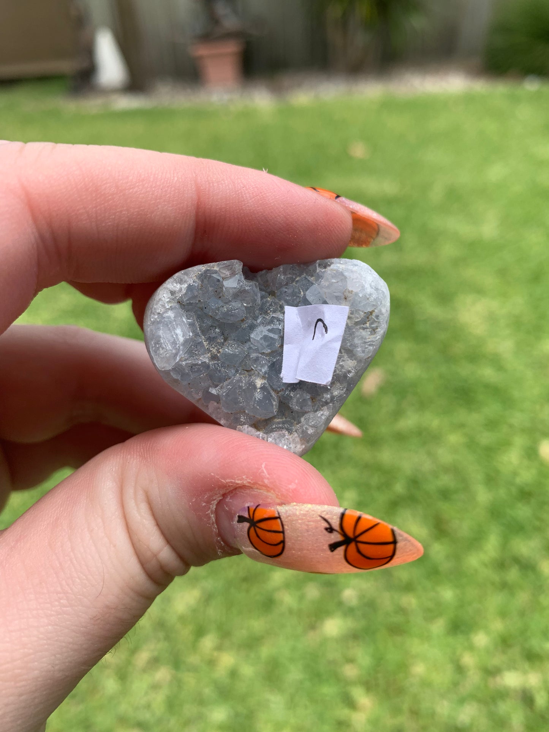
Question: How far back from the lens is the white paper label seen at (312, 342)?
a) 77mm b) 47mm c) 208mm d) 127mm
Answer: d

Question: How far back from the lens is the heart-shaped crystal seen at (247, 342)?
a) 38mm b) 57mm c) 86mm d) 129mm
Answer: d

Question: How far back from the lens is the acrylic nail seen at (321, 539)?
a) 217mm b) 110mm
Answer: b

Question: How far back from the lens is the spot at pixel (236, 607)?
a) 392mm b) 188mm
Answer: b

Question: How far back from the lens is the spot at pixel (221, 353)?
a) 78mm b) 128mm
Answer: b

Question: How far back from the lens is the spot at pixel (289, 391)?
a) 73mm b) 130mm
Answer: b

